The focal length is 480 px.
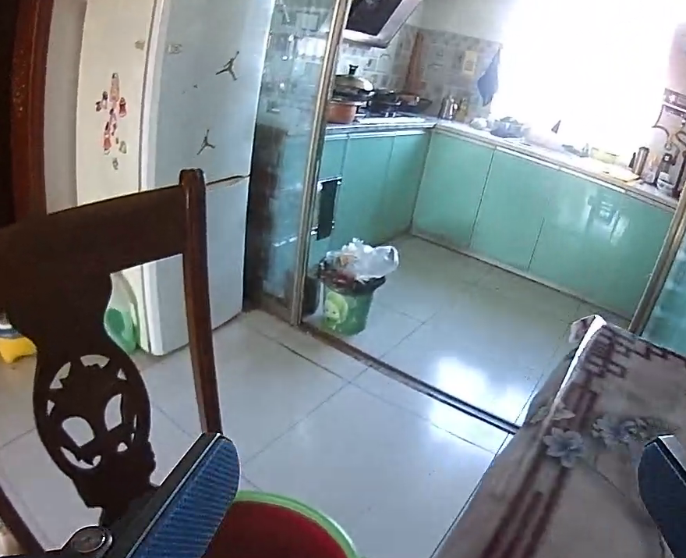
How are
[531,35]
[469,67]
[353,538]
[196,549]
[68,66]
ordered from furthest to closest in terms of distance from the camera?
[469,67] > [531,35] > [68,66] > [353,538] > [196,549]

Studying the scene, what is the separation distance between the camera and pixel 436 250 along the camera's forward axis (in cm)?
297.9

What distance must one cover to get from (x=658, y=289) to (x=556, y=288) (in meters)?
1.622

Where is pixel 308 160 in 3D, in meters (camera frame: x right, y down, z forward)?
(-0.137, -0.436, 1.740)

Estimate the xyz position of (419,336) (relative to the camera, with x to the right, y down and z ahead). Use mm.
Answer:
(334, 252, 2067)

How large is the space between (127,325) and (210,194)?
1.853 ft

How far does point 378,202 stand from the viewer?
105.75 inches

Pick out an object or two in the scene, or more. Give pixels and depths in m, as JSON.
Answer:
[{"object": "dark wooden chair", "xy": [78, 326], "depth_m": 0.491}]

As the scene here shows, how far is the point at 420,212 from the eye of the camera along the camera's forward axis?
306.6 centimetres

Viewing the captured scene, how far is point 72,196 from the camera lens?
1.721 m

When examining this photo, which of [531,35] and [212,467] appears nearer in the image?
[212,467]

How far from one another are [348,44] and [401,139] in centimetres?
70.2

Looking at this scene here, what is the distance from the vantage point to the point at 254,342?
6.143 feet

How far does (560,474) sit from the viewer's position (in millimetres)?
452

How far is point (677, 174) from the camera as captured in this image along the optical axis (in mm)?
2350

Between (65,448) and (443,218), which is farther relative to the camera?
(443,218)

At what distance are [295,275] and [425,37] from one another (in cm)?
228.3

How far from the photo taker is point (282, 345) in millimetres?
1891
